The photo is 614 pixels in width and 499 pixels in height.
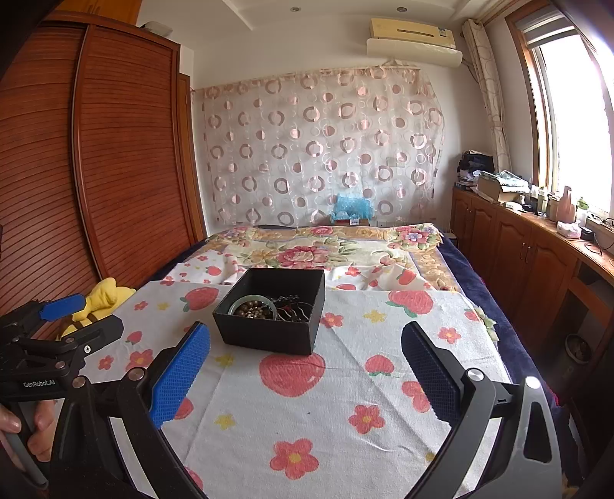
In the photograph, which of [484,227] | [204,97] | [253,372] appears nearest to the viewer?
[253,372]

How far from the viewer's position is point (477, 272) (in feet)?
4.834

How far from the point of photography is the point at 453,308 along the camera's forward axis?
32.3cm

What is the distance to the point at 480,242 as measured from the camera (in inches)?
56.65

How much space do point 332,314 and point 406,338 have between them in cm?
25.9

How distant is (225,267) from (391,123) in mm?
1771

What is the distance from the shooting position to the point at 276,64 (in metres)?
1.640

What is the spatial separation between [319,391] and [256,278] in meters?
0.215

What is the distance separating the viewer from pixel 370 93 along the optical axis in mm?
1631

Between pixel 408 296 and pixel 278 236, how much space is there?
1.172m

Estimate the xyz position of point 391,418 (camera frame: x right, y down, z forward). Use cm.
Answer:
(8.6, 16.0, 18.7)

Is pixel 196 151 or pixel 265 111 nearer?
pixel 265 111

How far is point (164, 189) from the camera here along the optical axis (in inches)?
43.42

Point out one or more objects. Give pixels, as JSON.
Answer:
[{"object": "bangle", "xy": [253, 303]}]

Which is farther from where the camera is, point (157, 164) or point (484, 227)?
point (484, 227)

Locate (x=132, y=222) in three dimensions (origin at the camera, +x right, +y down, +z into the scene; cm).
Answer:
(-81.5, -16.9, 88.6)

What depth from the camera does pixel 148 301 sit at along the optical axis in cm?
41.2

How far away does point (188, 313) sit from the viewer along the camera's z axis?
37.4 centimetres
